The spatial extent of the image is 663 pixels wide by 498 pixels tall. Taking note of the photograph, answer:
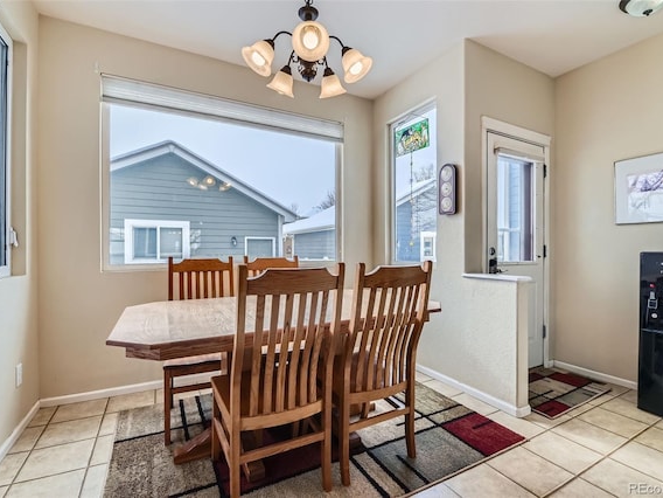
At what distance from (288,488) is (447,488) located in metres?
0.75

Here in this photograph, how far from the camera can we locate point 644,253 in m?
2.35

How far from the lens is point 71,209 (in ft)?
7.93

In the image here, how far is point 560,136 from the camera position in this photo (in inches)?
126

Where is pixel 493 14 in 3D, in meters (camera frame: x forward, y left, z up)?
(2.35, -1.14, 1.66)

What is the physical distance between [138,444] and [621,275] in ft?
12.2

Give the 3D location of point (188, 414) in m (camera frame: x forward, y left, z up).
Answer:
(2.25, 0.97, -1.12)

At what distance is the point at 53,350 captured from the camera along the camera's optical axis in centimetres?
237

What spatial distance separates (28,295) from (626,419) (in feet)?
13.2

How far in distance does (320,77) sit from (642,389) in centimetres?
361

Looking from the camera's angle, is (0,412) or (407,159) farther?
(407,159)

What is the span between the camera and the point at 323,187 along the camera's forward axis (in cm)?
356

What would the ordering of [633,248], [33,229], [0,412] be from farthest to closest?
[633,248] > [33,229] > [0,412]

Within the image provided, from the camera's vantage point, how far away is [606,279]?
2.86 meters

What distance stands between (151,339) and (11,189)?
1675 millimetres

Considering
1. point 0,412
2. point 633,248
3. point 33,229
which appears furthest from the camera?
point 633,248

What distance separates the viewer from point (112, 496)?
4.93 ft

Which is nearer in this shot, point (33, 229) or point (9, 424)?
point (9, 424)

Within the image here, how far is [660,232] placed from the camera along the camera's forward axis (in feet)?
8.37

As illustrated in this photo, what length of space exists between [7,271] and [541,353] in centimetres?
422

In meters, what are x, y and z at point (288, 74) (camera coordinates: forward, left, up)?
(2.01, 0.26, 1.06)

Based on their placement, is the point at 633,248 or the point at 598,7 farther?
the point at 633,248

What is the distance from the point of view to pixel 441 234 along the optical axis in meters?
2.88
